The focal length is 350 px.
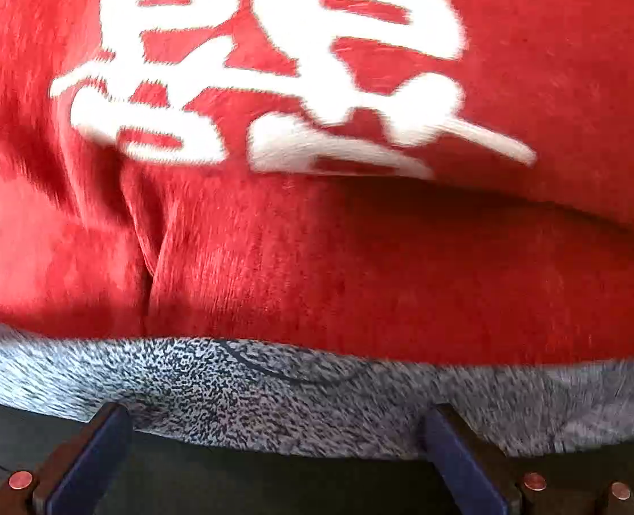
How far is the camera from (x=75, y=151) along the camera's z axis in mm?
121

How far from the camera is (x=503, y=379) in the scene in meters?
0.11

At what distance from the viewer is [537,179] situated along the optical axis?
0.398 ft

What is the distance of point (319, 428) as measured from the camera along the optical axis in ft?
0.34

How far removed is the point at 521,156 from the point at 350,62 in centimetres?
7.1

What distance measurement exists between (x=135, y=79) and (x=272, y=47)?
5.3 centimetres

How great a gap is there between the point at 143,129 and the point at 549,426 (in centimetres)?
19.6

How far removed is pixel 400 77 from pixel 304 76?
3.2cm

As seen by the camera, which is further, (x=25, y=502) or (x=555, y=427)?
(x=555, y=427)

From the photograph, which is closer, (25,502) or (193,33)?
(25,502)

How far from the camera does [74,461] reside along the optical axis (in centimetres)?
6.1

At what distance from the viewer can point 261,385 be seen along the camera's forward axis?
106mm

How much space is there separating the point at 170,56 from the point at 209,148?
0.04 metres

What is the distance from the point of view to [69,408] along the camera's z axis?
0.10m

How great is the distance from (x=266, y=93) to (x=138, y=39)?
59mm

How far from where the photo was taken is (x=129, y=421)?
0.310ft

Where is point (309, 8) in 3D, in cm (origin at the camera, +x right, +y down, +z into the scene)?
(0.1, -8.6, 9.9)

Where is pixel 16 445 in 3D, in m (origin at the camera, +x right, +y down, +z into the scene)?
(-0.124, 0.075, 0.089)

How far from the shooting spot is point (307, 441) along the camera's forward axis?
103mm

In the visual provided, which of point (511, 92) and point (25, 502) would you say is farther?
point (511, 92)

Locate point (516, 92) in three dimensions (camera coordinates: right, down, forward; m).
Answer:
(0.073, -0.061, 0.101)
